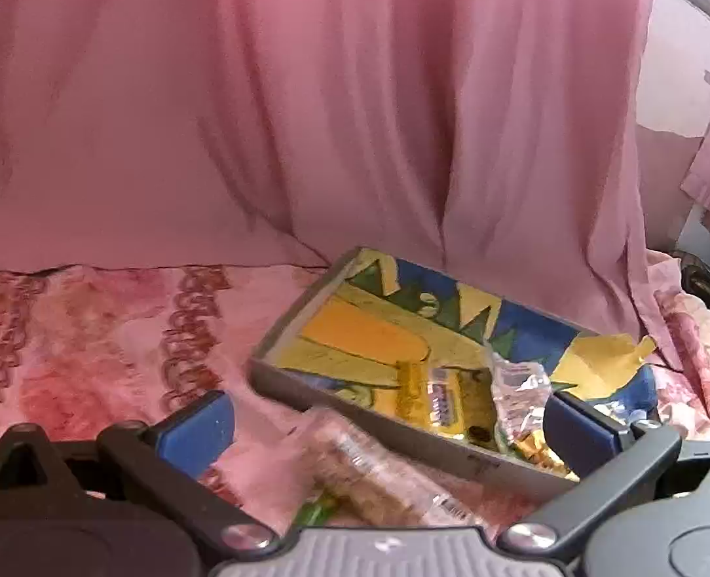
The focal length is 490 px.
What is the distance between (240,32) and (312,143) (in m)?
0.15

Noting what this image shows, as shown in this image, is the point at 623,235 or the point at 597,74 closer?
the point at 597,74

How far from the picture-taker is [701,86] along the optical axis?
653 millimetres

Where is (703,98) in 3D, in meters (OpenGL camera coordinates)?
(0.627, 0.345, -0.665)

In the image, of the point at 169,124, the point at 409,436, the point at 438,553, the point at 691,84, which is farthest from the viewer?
the point at 691,84

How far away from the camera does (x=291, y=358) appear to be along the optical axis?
1.372ft

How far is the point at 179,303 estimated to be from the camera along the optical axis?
42.1cm

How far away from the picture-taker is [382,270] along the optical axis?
0.56 m

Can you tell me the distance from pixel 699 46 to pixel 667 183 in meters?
0.27

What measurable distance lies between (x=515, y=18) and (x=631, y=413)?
0.48 meters

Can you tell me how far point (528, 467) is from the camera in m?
0.31

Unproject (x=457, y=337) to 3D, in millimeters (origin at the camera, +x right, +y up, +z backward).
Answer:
(108, -52, -504)

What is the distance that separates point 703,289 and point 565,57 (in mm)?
449

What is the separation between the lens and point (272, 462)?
1.043 feet

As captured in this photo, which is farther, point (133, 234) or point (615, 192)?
point (615, 192)

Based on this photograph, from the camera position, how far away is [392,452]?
34.2cm

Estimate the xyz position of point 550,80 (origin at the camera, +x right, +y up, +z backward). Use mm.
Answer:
(263, 284, -580)

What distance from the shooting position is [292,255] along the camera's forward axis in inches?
22.09

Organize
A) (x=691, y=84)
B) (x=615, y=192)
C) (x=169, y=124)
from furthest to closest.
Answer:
(x=691, y=84) → (x=615, y=192) → (x=169, y=124)

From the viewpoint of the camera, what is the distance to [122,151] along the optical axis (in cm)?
50.3

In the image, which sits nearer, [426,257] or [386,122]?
[386,122]

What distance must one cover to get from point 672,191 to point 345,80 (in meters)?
0.65

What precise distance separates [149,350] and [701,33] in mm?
944
